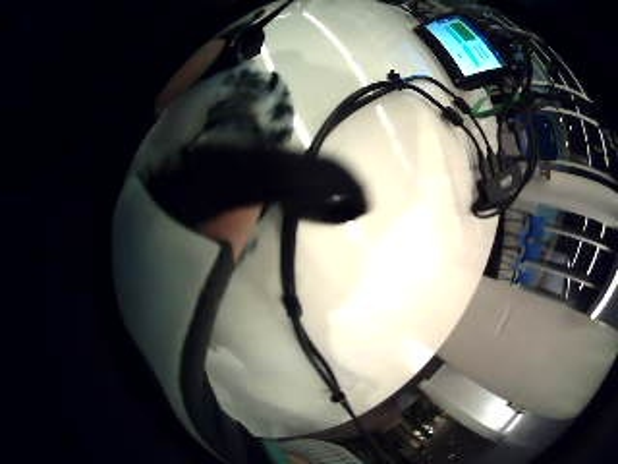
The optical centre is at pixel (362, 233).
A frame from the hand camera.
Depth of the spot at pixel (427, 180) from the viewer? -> 4.6 inches
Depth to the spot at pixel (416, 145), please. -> 4.2 inches
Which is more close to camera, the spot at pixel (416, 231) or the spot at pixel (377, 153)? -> the spot at pixel (377, 153)
